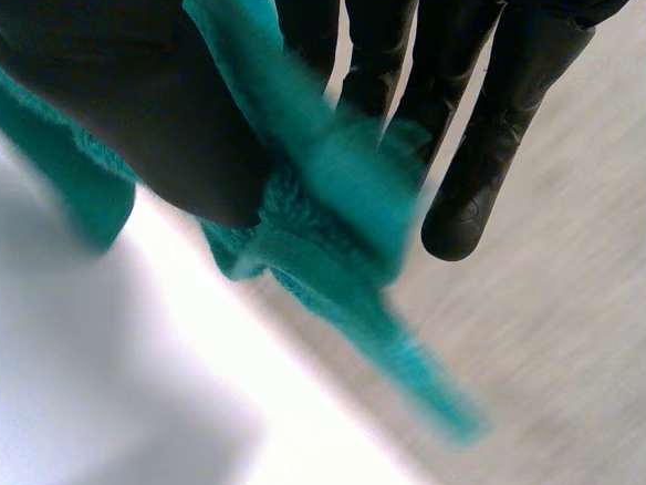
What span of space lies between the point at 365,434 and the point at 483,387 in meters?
0.163

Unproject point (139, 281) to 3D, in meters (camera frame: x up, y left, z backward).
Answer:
(-0.047, 0.219, -0.516)

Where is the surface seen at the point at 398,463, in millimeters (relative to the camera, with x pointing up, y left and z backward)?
(-288, -99, -564)

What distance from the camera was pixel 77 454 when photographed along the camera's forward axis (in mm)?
274

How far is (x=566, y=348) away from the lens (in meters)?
0.515

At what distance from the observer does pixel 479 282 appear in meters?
0.550

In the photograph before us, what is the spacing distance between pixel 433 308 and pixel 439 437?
0.543 feet

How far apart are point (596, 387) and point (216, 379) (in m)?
0.431

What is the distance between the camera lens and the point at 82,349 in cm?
36.8

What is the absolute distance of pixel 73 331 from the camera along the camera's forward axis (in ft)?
1.250

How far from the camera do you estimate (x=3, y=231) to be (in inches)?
17.03

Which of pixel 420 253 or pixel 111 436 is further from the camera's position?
pixel 420 253

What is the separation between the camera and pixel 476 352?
0.548 m

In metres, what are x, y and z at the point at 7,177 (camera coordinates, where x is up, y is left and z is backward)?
(0.075, 0.363, -0.491)

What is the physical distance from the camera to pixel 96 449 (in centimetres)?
28.5

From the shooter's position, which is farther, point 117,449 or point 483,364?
point 483,364

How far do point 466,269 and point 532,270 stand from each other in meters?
0.077

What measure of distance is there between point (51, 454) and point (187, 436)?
10.1cm

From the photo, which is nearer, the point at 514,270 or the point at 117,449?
the point at 117,449

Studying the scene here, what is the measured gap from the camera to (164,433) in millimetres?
328

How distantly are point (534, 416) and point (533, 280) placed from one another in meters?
0.163
